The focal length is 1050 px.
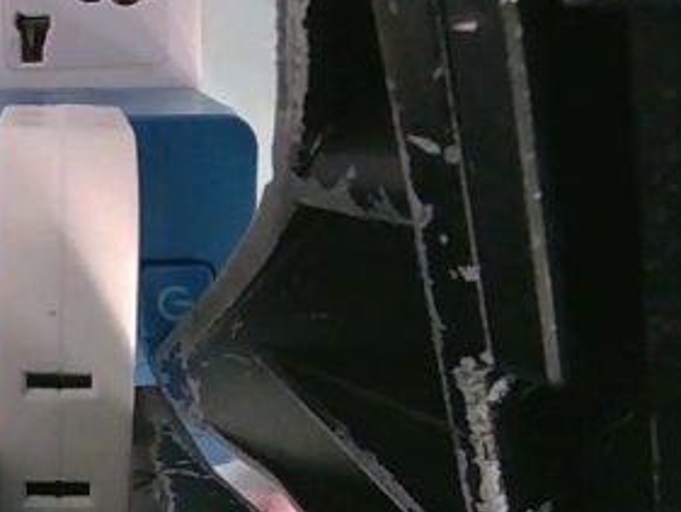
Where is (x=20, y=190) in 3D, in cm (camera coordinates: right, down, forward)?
(-3.3, -0.7, 10.4)

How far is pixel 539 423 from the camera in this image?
91 mm

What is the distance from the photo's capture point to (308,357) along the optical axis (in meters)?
0.13

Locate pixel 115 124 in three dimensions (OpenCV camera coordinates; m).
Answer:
(-0.024, -0.014, 0.109)

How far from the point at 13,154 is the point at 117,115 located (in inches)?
0.49

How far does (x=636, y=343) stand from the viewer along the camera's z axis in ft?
0.29

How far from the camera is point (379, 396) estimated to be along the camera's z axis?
12.4cm

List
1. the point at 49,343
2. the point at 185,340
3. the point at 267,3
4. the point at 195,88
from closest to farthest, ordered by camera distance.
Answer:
the point at 49,343
the point at 185,340
the point at 195,88
the point at 267,3

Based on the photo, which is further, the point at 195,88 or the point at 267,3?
the point at 267,3

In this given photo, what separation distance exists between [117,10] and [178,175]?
0.227ft

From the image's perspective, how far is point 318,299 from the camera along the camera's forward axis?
121 mm

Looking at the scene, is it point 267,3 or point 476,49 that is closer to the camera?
point 476,49

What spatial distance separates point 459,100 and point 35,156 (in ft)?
0.17

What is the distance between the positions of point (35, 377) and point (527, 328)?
0.05m

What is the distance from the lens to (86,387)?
108mm

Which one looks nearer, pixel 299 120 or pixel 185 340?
pixel 299 120

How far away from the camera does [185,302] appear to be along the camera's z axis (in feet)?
0.54

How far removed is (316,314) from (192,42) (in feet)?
0.37

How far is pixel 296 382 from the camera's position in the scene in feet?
0.43

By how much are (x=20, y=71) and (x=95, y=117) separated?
0.11 metres

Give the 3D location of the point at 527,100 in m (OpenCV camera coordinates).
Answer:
(0.011, -0.009, 0.068)

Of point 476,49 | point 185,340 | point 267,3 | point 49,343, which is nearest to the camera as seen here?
point 476,49

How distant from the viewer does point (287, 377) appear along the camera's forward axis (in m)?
0.13
